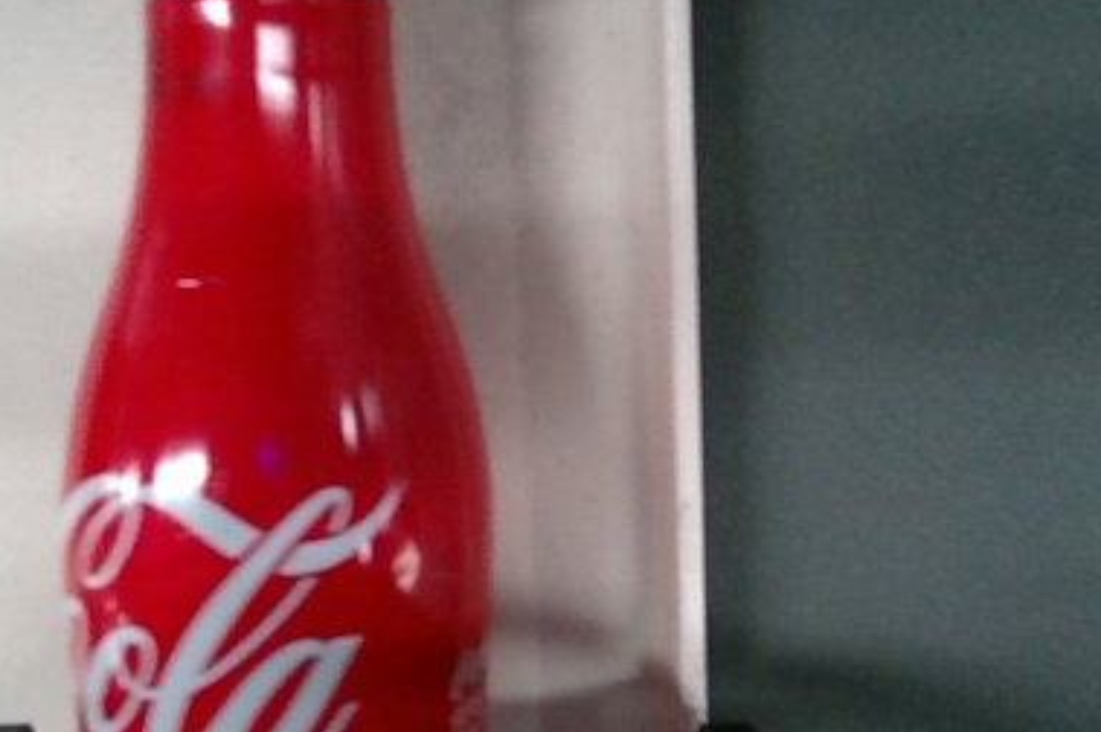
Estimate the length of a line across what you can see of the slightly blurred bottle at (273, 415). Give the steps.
Physical size ≈ 4.7 cm
Edge pixels: (76, 415), (477, 415)
Size in the image = 477 − 76 = 401 px
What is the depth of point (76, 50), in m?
0.163
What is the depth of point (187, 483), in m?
0.118
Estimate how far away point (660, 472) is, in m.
0.157
